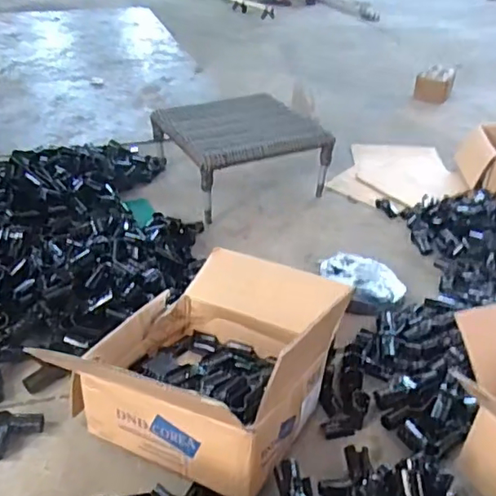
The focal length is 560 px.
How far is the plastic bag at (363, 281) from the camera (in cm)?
130.8
